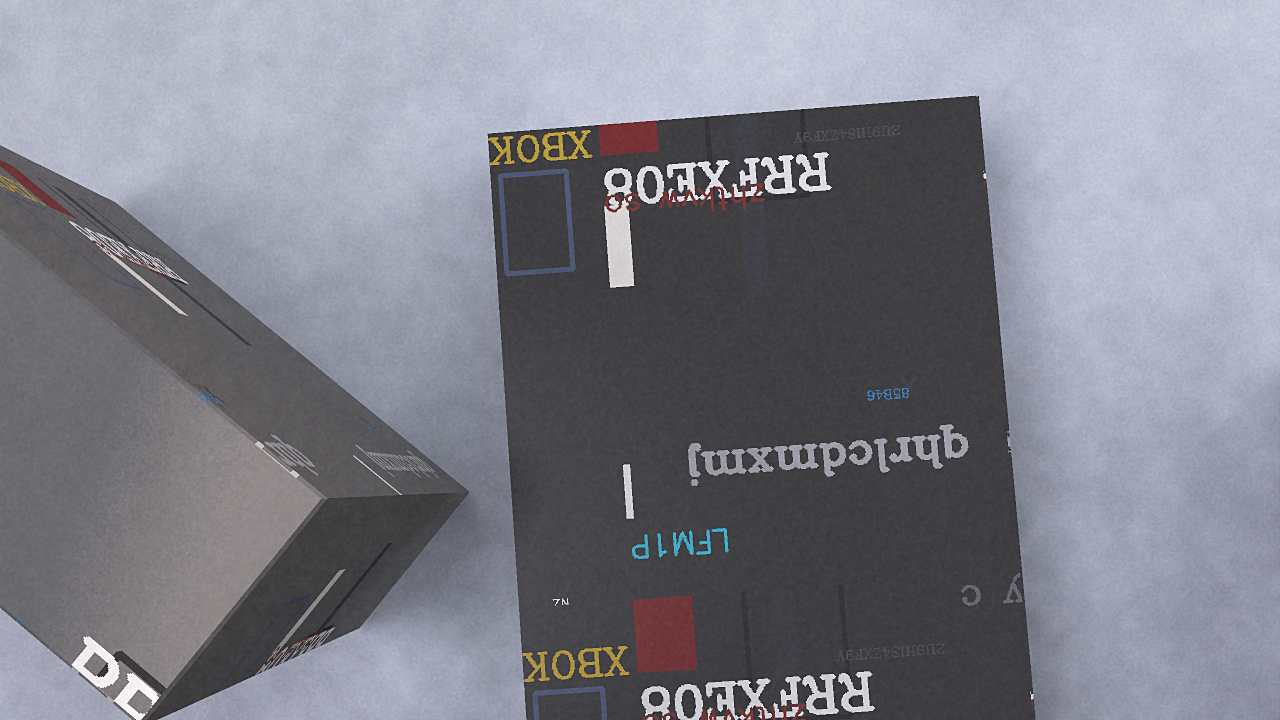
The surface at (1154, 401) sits fifty-three centimetres from the camera.
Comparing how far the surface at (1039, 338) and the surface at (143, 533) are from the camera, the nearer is the surface at (143, 533).
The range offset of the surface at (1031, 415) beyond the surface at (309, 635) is nine centimetres.
